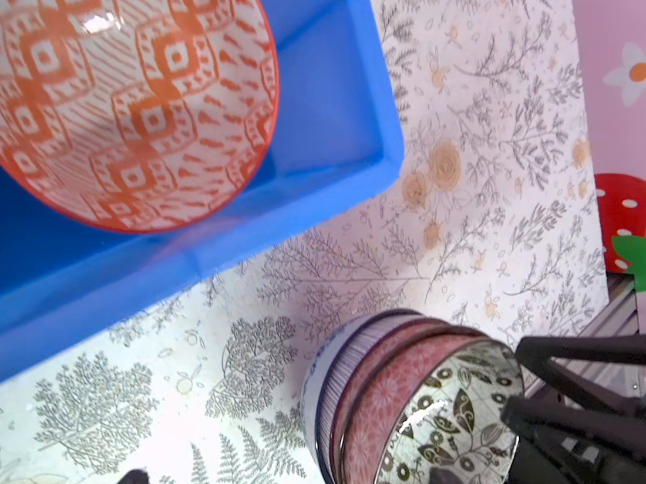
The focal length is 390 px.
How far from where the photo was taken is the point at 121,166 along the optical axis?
0.18 m

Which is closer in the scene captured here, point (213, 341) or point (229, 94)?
point (229, 94)

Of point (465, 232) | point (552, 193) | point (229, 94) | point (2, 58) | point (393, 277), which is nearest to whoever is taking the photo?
point (2, 58)

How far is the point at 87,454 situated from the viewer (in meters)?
0.20

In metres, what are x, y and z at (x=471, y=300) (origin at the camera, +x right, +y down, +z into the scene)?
(0.135, 0.052, 0.374)

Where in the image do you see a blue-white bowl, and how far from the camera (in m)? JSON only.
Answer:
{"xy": [330, 377], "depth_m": 0.211}

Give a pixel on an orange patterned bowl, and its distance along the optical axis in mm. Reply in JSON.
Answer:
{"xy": [110, 61], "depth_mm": 180}

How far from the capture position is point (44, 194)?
0.14 metres

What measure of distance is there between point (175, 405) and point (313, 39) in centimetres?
19.7

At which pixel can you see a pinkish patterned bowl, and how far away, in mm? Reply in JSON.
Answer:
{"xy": [379, 402], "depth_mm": 180}

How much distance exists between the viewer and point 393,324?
0.22 metres

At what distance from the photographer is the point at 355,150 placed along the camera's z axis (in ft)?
0.62

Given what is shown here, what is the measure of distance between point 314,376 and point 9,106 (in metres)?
0.18

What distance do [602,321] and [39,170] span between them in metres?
0.60

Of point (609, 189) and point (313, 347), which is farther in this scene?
point (609, 189)

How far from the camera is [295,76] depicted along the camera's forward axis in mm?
202

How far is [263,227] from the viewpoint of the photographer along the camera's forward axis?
0.471ft

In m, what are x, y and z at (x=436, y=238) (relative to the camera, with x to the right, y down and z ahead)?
(0.094, -0.001, 0.345)

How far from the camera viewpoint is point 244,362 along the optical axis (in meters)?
0.25
